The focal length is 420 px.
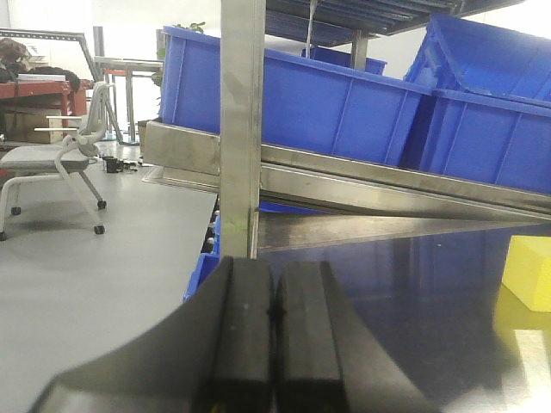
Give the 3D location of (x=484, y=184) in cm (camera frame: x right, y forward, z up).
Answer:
(37.7, 74.2, 0.4)

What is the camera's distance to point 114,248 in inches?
90.29

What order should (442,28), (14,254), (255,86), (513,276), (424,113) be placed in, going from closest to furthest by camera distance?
(513,276)
(255,86)
(424,113)
(442,28)
(14,254)

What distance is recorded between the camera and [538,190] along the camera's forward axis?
779 millimetres

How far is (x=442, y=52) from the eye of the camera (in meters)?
0.831

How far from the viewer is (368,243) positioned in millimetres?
580

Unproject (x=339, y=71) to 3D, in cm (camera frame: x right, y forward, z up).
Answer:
(12.4, 72.2, 19.5)

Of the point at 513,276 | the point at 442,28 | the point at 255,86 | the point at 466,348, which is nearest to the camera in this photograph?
the point at 466,348

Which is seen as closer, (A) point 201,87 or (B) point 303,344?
(B) point 303,344

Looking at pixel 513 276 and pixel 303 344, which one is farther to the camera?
pixel 513 276

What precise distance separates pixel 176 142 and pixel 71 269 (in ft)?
5.361

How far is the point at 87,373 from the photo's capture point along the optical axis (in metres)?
0.063

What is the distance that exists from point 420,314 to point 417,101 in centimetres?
44.9

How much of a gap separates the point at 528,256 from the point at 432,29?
62.3cm

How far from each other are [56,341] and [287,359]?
1.726m

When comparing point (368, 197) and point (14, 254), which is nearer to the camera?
point (368, 197)

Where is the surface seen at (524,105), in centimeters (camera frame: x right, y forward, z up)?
(43.6, 72.6, 13.8)

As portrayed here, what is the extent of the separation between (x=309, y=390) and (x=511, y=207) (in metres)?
0.797

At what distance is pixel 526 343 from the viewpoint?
37.0cm

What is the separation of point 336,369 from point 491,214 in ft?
2.427

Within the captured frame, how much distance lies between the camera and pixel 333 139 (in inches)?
29.98

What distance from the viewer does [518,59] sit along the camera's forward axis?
1000mm

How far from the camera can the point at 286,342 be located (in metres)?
0.081
